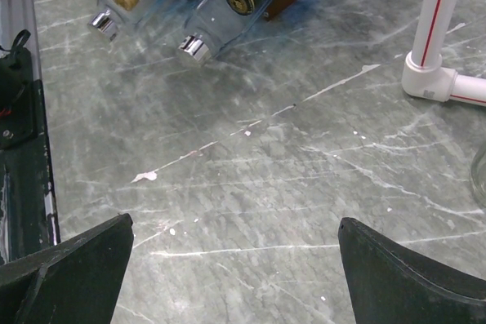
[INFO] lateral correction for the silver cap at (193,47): left 5.3cm
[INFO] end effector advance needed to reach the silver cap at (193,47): 27.5cm
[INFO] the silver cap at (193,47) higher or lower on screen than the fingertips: higher
